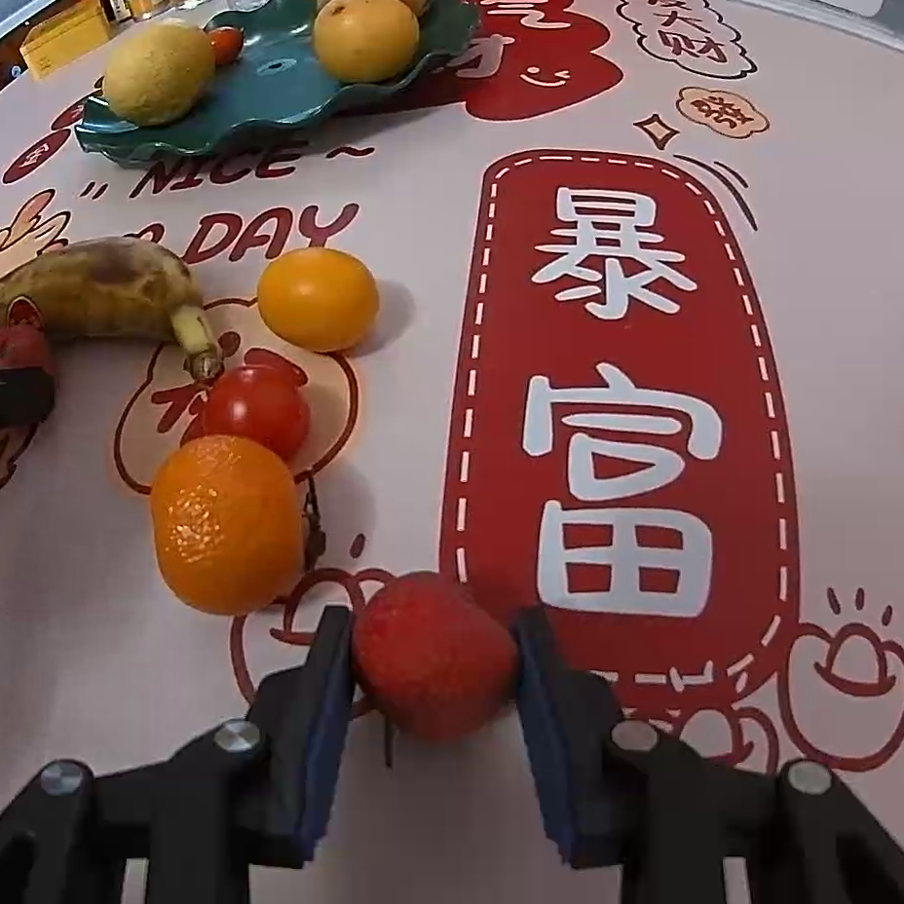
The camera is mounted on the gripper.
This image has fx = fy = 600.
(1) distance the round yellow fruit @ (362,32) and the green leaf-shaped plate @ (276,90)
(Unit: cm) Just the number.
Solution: 6.8
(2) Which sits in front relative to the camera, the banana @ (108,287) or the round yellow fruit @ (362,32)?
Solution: banana
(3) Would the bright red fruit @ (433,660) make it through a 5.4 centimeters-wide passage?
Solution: yep
